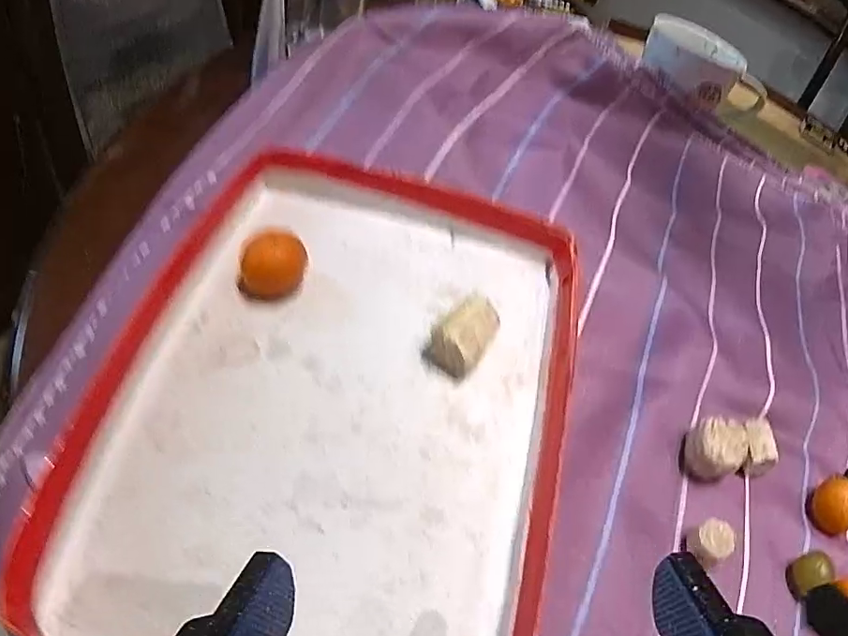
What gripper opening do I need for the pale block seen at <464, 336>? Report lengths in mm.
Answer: Around 28 millimetres across.
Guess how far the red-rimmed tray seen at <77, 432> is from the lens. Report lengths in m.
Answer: 0.207 metres or so.
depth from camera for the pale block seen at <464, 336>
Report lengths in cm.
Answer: It's about 27.5 centimetres away.
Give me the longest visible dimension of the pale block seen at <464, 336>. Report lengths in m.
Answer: I'd put the pale block seen at <464, 336> at 0.044 metres.
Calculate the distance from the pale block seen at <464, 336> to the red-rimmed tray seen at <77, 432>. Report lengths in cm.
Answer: roughly 18.6 centimetres
